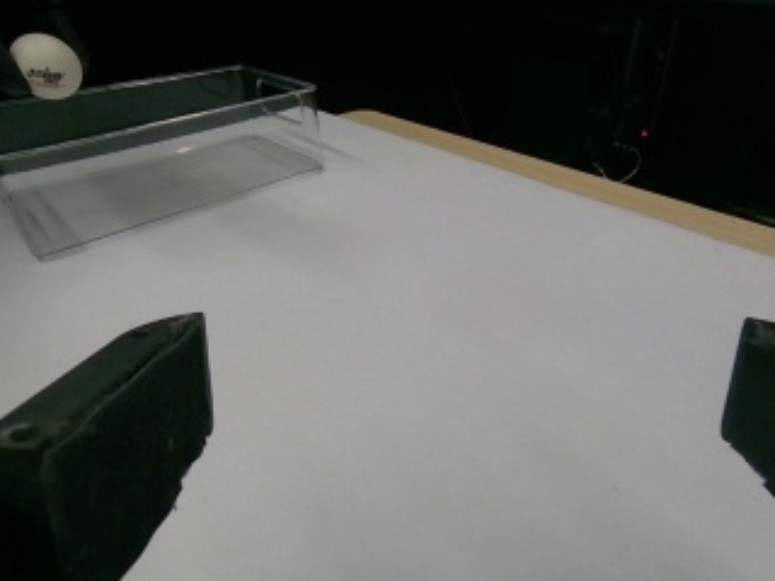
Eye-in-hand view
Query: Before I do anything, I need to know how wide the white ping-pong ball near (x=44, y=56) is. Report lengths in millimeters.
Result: 32 millimeters
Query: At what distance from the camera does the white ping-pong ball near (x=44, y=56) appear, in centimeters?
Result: 33.7 centimeters
